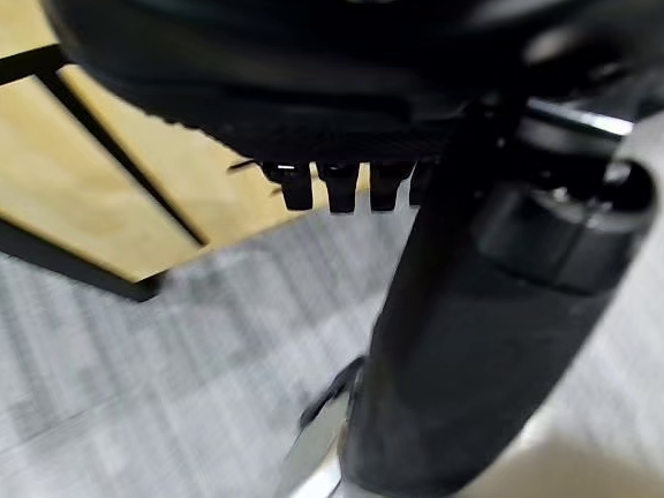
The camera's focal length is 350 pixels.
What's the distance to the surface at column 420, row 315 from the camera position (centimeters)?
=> 6.0cm.
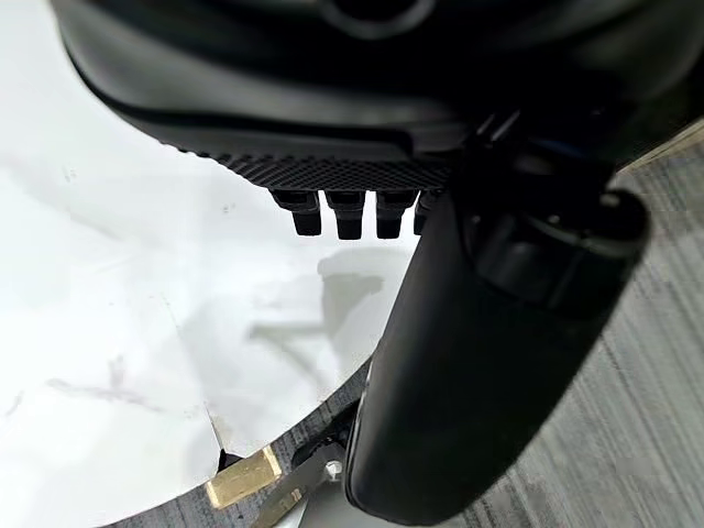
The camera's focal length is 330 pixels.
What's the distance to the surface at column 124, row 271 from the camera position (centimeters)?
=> 23.4cm.
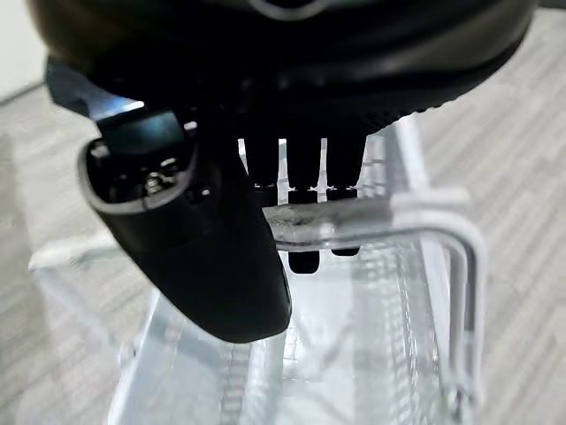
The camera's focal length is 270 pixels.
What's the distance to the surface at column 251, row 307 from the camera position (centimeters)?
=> 7.4cm.
